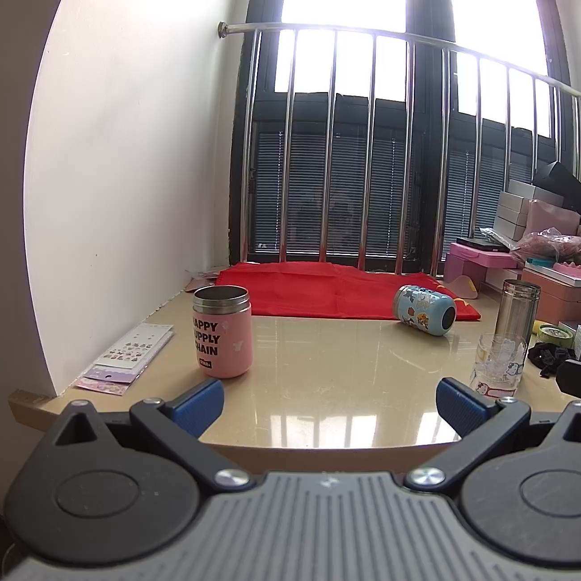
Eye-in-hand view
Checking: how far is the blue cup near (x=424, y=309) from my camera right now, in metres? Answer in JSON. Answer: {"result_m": 0.603}
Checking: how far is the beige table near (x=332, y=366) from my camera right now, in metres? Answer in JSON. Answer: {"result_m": 0.487}
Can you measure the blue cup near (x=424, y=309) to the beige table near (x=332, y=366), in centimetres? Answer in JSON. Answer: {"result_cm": 22.0}
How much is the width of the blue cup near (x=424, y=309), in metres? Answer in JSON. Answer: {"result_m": 0.078}
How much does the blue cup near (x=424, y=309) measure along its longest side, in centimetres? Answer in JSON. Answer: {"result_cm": 13.1}
